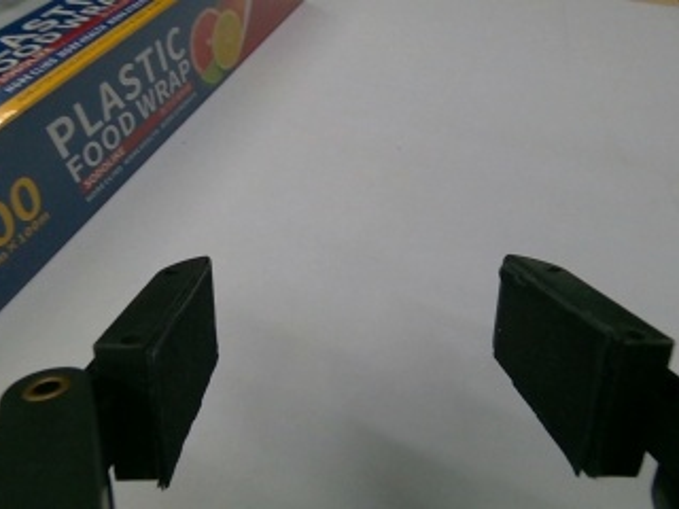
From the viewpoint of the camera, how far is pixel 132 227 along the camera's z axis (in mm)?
188

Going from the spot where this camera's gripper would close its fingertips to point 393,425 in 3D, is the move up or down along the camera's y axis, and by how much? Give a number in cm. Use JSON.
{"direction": "down", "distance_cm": 4.7}

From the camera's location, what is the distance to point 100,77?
0.174m

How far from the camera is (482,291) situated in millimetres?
179

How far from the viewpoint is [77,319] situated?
0.161 m

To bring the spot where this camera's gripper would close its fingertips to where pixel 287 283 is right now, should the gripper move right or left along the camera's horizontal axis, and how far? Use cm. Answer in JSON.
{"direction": "left", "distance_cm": 2.3}

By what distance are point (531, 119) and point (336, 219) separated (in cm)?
12.7

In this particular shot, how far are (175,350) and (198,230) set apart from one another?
12.4 centimetres

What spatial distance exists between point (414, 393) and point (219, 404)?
6.4 cm

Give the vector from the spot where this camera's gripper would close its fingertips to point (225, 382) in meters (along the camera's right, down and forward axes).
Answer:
(-0.041, 0.037, 0.040)

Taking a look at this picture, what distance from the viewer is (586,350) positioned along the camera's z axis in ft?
0.243

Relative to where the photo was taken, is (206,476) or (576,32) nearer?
(206,476)

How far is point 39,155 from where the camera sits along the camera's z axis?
0.157 meters

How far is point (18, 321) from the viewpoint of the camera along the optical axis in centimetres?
15.9

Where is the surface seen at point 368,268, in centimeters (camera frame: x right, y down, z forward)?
(1.1, 0.5, 18.3)

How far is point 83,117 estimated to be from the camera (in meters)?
0.171

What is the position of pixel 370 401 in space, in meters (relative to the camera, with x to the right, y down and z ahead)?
(0.010, 0.048, 0.151)

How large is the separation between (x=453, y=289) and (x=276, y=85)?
6.07 inches

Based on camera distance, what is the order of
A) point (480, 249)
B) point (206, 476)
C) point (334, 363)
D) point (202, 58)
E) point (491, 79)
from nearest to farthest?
point (206, 476) → point (334, 363) → point (480, 249) → point (202, 58) → point (491, 79)

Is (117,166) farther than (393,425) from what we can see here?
Yes

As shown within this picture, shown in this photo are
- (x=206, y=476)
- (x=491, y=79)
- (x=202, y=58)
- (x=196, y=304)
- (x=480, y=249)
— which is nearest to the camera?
(x=196, y=304)

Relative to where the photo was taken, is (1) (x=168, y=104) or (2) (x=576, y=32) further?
(2) (x=576, y=32)

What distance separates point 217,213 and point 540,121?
173mm

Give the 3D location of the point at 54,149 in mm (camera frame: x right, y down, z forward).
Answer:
(-104, -38, 162)

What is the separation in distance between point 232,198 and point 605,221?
16.3cm

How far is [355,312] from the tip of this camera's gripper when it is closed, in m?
0.060

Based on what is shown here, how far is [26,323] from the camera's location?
6.23 inches
